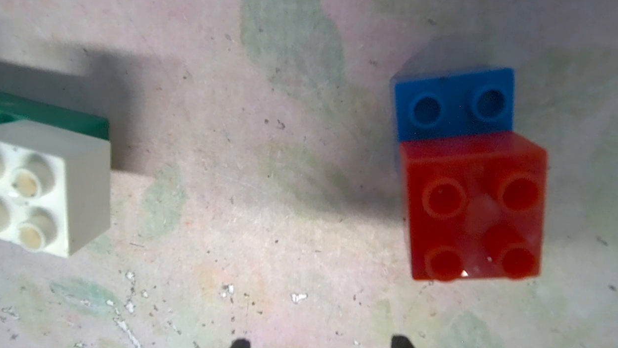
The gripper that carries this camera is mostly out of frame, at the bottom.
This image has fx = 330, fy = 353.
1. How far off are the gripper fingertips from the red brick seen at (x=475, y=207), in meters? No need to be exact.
0.06
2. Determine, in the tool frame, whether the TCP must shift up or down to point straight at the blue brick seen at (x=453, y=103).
up
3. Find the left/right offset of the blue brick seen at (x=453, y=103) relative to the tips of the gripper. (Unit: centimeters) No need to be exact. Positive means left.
-4
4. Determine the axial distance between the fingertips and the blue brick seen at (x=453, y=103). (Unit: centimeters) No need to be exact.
3
